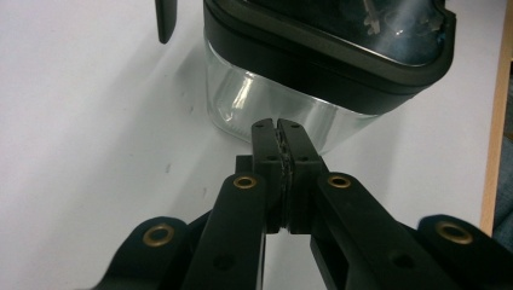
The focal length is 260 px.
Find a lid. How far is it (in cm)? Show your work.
Pixel: (358, 52)
Opposite edges: (223, 57), (451, 57)
Size in the image = 451 - 223 = 228 px
Real size: about 6.8 cm
Distance = focal length * real size / size in the image = 260 * 6.8 / 228 = 7.8 cm
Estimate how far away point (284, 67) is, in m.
0.076
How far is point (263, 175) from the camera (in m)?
0.083
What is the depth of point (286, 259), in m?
0.132
